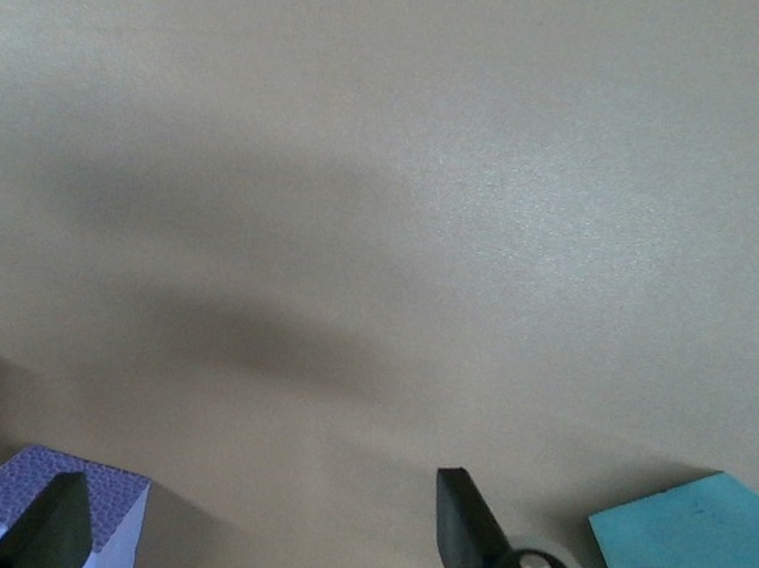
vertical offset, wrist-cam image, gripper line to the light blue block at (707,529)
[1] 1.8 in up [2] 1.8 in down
[2] 1.8 in down
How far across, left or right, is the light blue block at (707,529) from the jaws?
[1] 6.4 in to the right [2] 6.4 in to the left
[1] 6.4 in to the right
